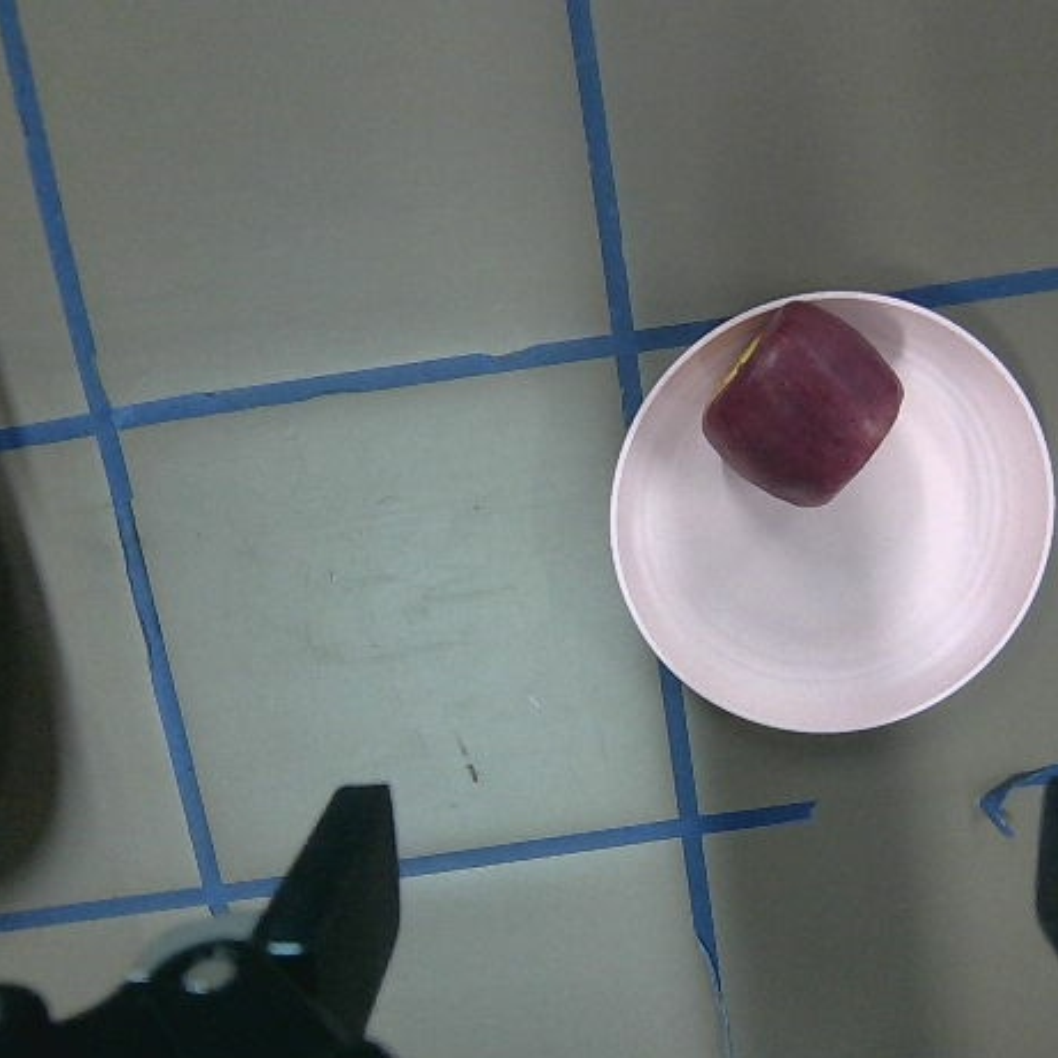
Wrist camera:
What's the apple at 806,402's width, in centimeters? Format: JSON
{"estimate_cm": 6.4}
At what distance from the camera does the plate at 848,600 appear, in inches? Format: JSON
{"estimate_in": 19.7}
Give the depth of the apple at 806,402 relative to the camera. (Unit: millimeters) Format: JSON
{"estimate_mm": 410}
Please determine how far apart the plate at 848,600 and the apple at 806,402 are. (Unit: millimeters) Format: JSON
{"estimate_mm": 124}
